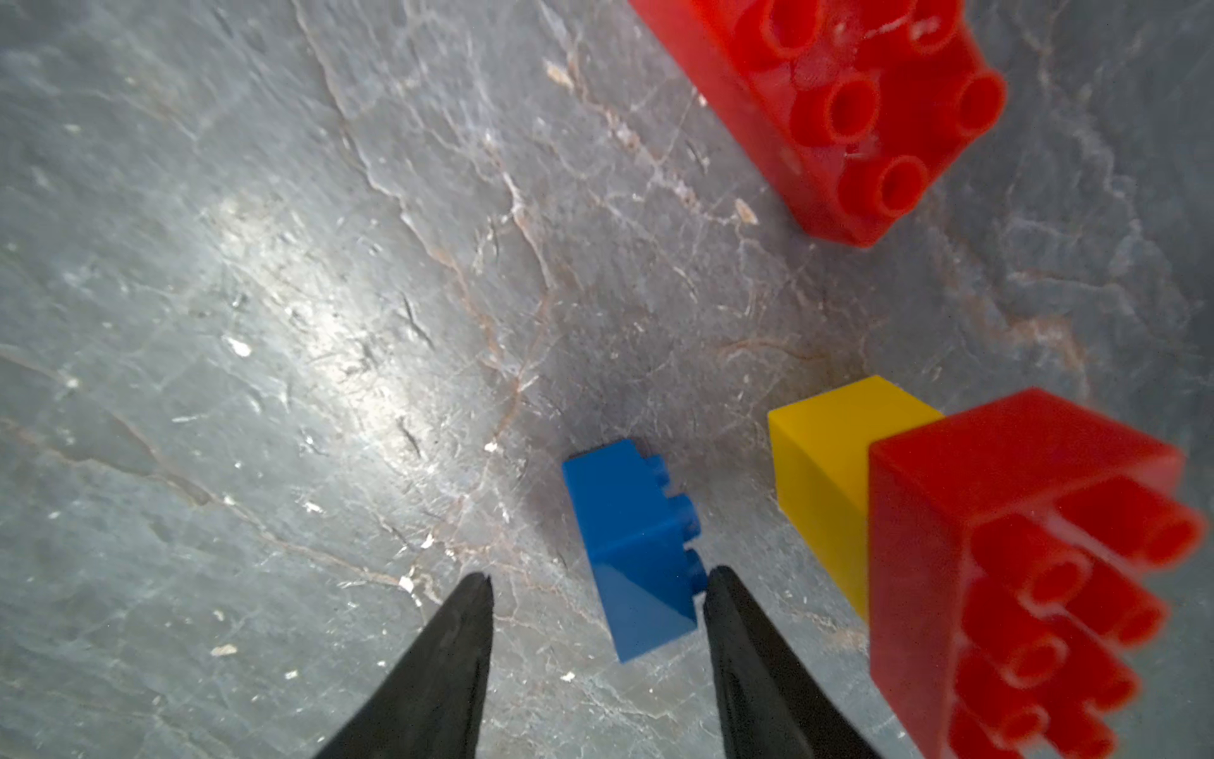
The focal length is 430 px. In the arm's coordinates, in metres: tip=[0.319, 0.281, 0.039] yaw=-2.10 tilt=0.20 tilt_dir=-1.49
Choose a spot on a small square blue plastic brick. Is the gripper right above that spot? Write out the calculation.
Small square blue plastic brick: at (638, 525)
Where the gripper would land: (600, 609)
Offset right in the picture ≈ 0.008 m
Offset up in the picture ≈ 0.020 m
Picture right, in the arm's axes = (cos(yaw), sin(yaw)) = (cos(-2.10), sin(-2.10)) = (-0.505, -0.863)
Picture up, in the arm's axes = (-sin(yaw), cos(yaw)) = (0.863, -0.505)
Move = offset right * picture right + offset up * picture up = 0.008 * (-0.505, -0.863) + 0.020 * (0.863, -0.505) = (0.013, -0.017) m
New position = tip + move = (0.319, 0.281) + (0.013, -0.017) = (0.332, 0.264) m
Length of the move = sqrt(0.013^2 + (-0.017)^2) = 0.021 m
Lined up (within 0.02 m)? 0.021 >= 0.02, so no
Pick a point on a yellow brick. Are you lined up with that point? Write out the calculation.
Yellow brick: at (824, 431)
Where the gripper would land: (600, 609)
Offset right in the picture ≈ 0.057 m
Offset up in the picture ≈ 0.032 m
Picture right, in the arm's axes = (cos(yaw), sin(yaw)) = (cos(-2.10), sin(-2.10)) = (-0.505, -0.863)
Picture up, in the arm's axes = (-sin(yaw), cos(yaw)) = (0.863, -0.505)
Move = offset right * picture right + offset up * picture up = 0.057 * (-0.505, -0.863) + 0.032 * (0.863, -0.505) = (-0.001, -0.065) m
New position = tip + move = (0.319, 0.281) + (-0.001, -0.065) = (0.318, 0.216) m
Length of the move = sqrt((-0.001)^2 + (-0.065)^2) = 0.065 m
Lined up (within 0.02 m)? 0.065 >= 0.02, so no
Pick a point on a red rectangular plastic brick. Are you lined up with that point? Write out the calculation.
Red rectangular plastic brick: at (853, 93)
Where the gripper would land: (600, 609)
Offset right in the picture ≈ 0.042 m
Offset up in the picture ≈ 0.095 m
Picture right, in the arm's axes = (cos(yaw), sin(yaw)) = (cos(-2.10), sin(-2.10)) = (-0.505, -0.863)
Picture up, in the arm's axes = (-sin(yaw), cos(yaw)) = (0.863, -0.505)
Move = offset right * picture right + offset up * picture up = 0.042 * (-0.505, -0.863) + 0.095 * (0.863, -0.505) = (0.061, -0.084) m
New position = tip + move = (0.319, 0.281) + (0.061, -0.084) = (0.380, 0.197) m
Length of the move = sqrt(0.061^2 + (-0.084)^2) = 0.104 m
Lined up (within 0.02 m)? 0.104 >= 0.02, so no
